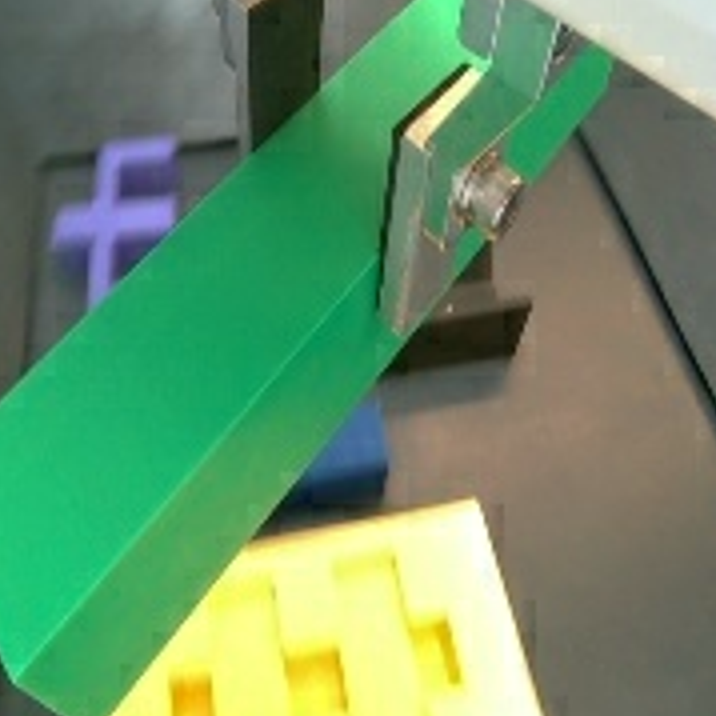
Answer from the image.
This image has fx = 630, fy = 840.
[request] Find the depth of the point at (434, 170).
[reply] 11.9cm
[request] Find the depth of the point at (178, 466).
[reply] 12.0cm
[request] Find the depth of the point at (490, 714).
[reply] 34.0cm
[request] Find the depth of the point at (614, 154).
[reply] 64.4cm
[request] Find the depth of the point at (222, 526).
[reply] 13.5cm
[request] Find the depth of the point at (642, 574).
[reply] 44.4cm
